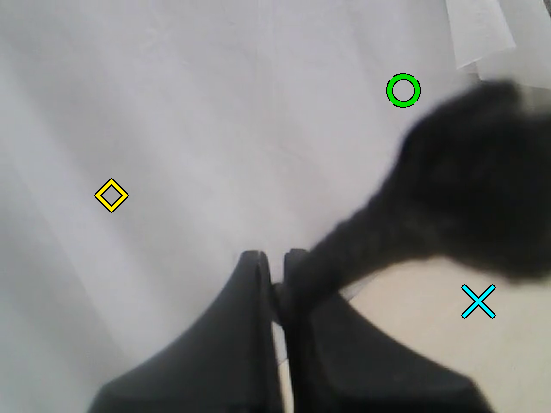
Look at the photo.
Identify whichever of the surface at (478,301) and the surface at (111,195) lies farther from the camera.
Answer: The surface at (478,301).
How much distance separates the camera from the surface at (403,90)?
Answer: Around 76.8 cm.
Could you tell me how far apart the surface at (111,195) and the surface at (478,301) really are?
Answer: Around 53.5 cm.
